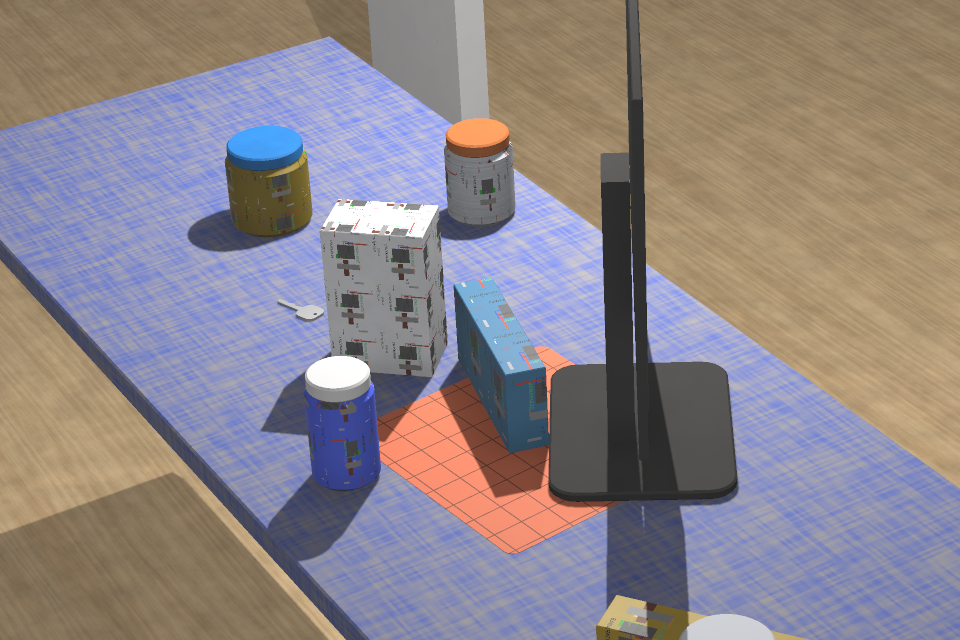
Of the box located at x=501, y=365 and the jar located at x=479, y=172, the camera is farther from the jar.
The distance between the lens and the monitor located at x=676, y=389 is 2.35 metres.
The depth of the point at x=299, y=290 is 2.57 metres.
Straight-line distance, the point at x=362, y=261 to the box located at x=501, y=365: 0.19 metres.
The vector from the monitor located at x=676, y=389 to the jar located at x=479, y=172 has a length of 0.40 metres.
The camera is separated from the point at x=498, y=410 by 2.30 metres.
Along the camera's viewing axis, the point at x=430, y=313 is 2.38 metres out.
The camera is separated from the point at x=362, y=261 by 2.36 metres.
